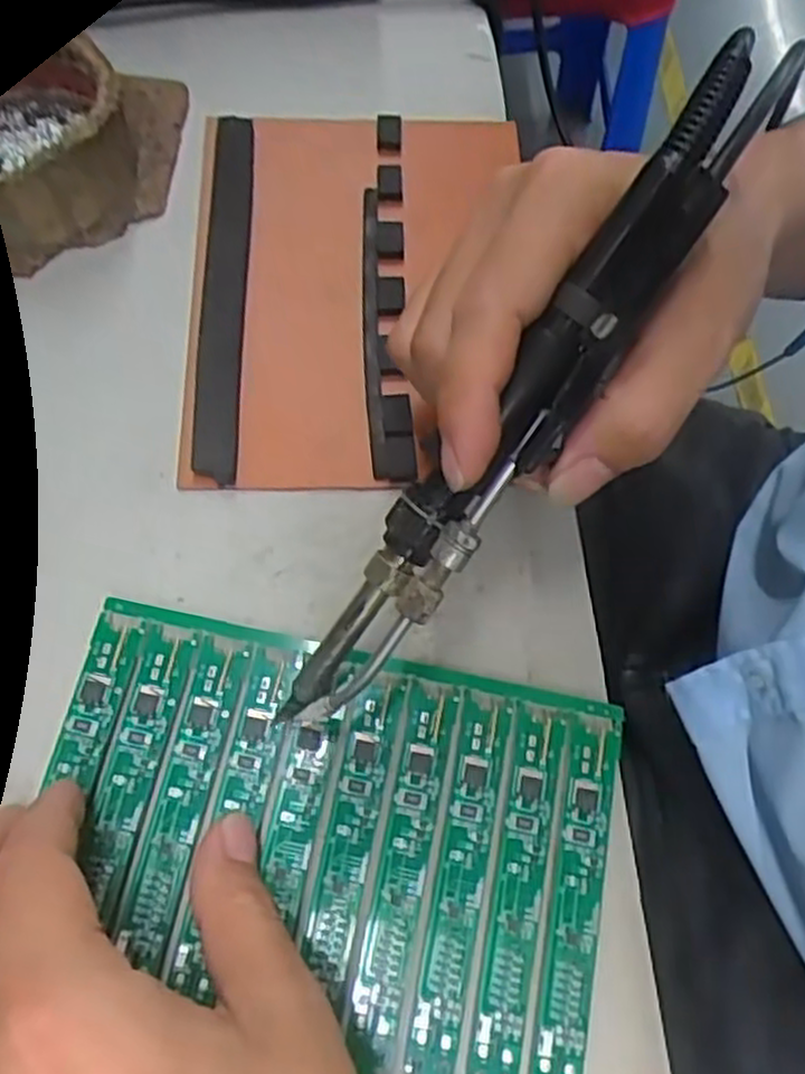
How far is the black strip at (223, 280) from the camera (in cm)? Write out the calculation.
Edges: (232, 117), (211, 480)
Real span ≈ 13.7 cm
Span in the image = √((232 − 211)² + (480 − 117)²) = 364 px
Focal length ≈ 850 px
Depth = focal length × real span / span in the image = 850 × 13.7 / 364 = 32.0 cm
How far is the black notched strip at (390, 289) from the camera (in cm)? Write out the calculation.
Edges: (377, 118), (393, 483)
Real span ≈ 14.0 cm
Span in the image = √((393 − 377)² + (483 − 118)²) = 365 px
Depth = focal length × real span / span in the image = 850 × 14.0 / 365 = 32.6 cm
